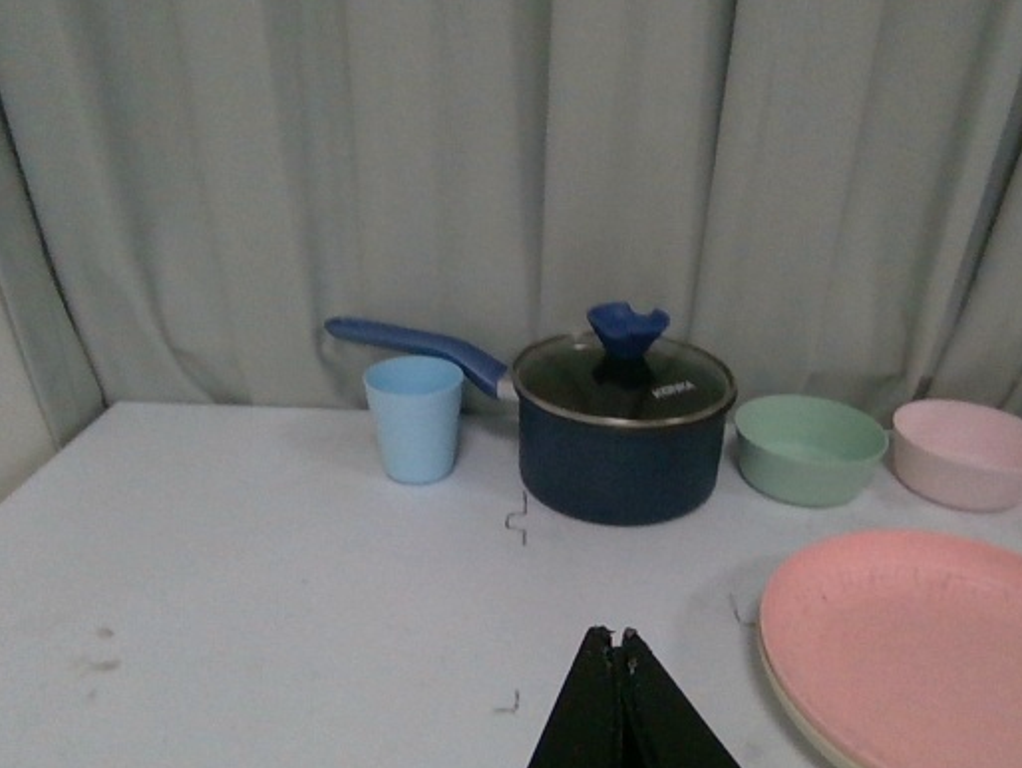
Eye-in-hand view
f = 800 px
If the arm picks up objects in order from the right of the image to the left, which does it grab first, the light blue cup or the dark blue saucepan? the dark blue saucepan
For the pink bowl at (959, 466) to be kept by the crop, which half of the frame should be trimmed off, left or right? left
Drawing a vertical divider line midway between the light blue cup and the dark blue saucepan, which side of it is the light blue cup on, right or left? left
